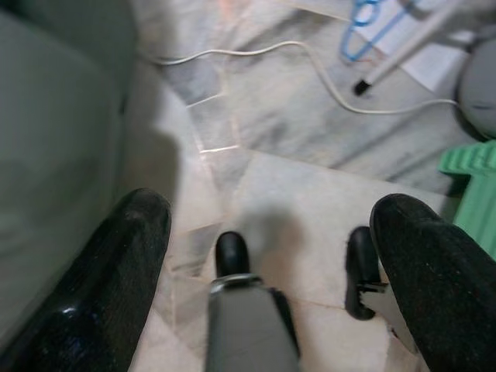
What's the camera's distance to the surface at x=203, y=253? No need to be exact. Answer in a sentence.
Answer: The z-distance from the camera to the surface at x=203, y=253 is 67 centimetres.
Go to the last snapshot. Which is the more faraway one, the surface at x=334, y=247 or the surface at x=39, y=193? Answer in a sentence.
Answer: As for the surface at x=334, y=247 and the surface at x=39, y=193, the farther away is the surface at x=334, y=247.
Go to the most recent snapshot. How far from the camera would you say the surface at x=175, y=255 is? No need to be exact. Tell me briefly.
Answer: The depth at the surface at x=175, y=255 is 66 centimetres.
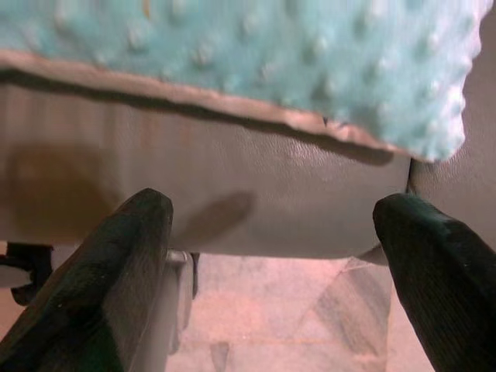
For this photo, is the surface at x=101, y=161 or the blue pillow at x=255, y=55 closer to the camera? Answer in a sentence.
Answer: Between the blue pillow at x=255, y=55 and the surface at x=101, y=161, the nearer to the camera turns out to be the blue pillow at x=255, y=55.
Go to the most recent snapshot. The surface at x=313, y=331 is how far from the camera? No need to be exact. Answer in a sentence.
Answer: The distance from the camera to the surface at x=313, y=331 is 70 centimetres.
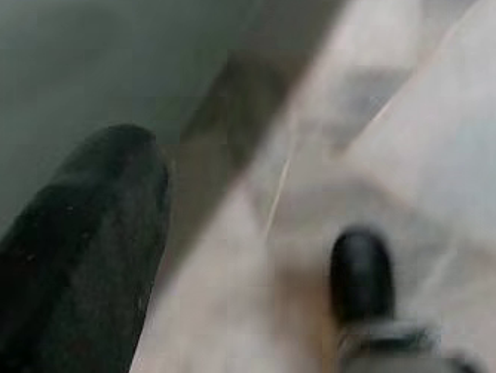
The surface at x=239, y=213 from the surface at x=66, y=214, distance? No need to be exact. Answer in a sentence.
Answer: The direct distance between the surface at x=239, y=213 and the surface at x=66, y=214 works out to 61 centimetres.
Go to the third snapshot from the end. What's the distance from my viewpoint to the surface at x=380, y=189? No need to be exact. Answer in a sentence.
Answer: The camera is separated from the surface at x=380, y=189 by 69 centimetres.
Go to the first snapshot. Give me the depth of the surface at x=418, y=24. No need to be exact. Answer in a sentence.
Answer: Along the camera's viewing axis, the surface at x=418, y=24 is 68 centimetres out.
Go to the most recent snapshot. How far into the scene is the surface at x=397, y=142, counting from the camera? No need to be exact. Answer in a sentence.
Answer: The distance from the camera to the surface at x=397, y=142 is 66 centimetres.
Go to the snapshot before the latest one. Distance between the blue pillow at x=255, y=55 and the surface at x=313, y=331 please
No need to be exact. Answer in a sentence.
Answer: The real-world distance between the blue pillow at x=255, y=55 and the surface at x=313, y=331 is approximately 70 centimetres.
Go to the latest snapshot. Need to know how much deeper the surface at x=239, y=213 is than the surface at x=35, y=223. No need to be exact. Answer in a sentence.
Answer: The difference in camera distance, the surface at x=239, y=213 minus the surface at x=35, y=223, is 61 centimetres.
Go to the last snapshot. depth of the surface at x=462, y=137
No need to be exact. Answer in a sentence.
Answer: By my estimate, the surface at x=462, y=137 is 65 centimetres from the camera.
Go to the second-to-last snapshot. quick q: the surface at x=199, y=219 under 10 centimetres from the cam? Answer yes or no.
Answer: no
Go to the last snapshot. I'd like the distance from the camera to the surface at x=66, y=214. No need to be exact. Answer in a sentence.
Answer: The surface at x=66, y=214 appears at a camera distance of 8 centimetres.
